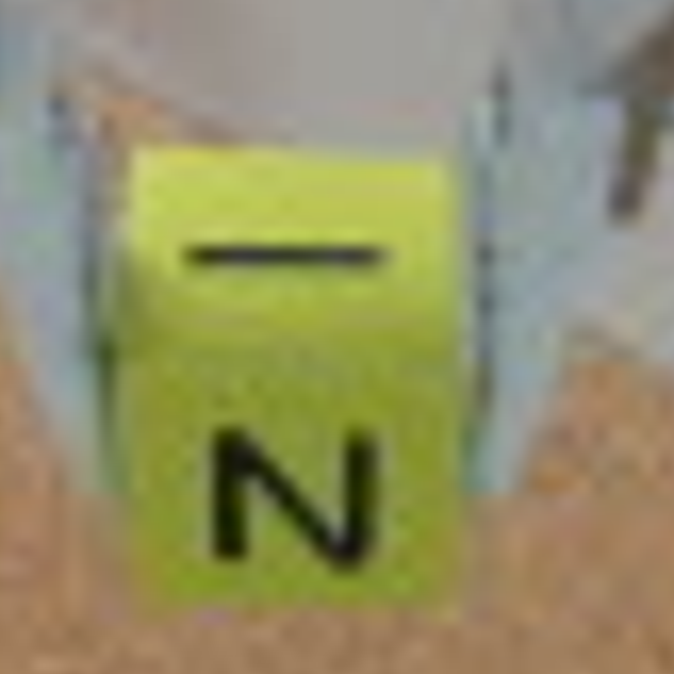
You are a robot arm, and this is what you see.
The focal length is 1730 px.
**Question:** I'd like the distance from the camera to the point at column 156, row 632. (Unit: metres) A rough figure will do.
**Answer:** 0.36 m.

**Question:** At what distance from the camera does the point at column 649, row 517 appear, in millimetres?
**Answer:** 388 mm.

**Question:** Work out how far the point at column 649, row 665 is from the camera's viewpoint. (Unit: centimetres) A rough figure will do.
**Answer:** 36 cm.

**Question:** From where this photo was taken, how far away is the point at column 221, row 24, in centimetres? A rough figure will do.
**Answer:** 46 cm.

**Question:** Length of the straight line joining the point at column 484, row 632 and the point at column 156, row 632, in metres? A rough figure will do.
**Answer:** 0.07 m.

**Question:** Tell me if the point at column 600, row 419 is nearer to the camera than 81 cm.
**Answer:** Yes.

